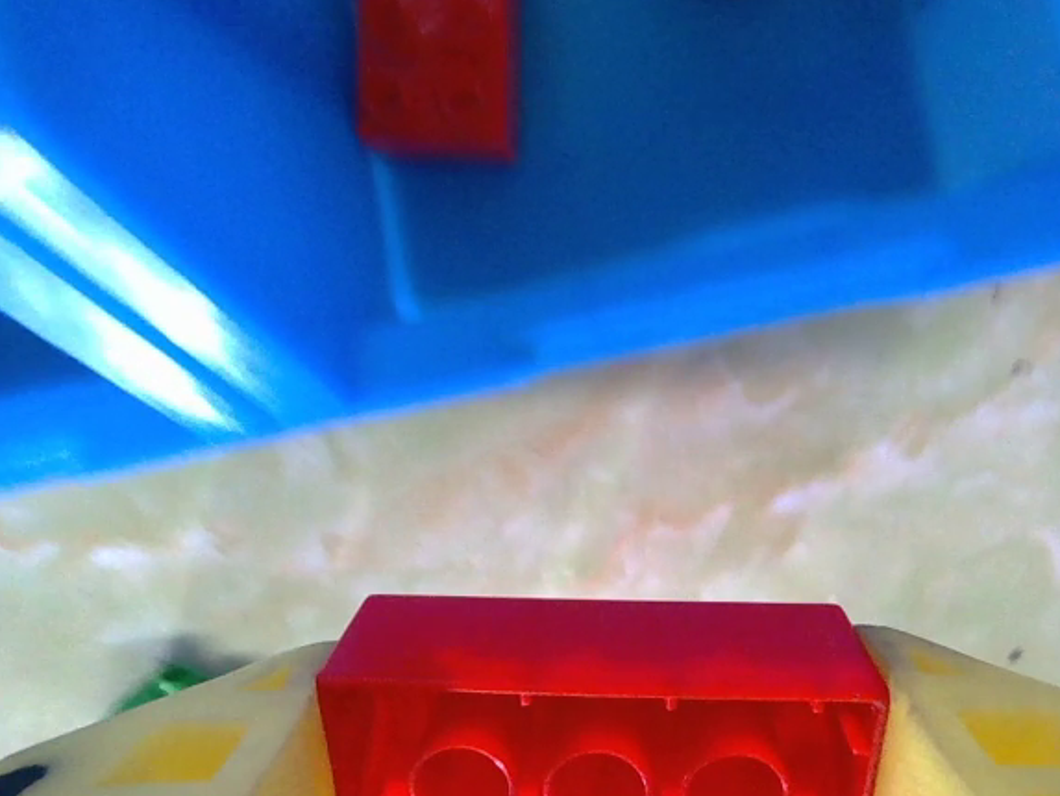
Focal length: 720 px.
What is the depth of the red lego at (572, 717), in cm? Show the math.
True size ≈ 6.0 cm
Edge pixels: (322, 717), (885, 717)
Size in the image = 885 - 322 = 563 px
Distance = focal length × true size / size in the image = 720 × 6.0 / 563 = 7.7 cm
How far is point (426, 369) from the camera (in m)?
0.12
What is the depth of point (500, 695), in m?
0.08
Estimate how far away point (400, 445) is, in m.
0.18
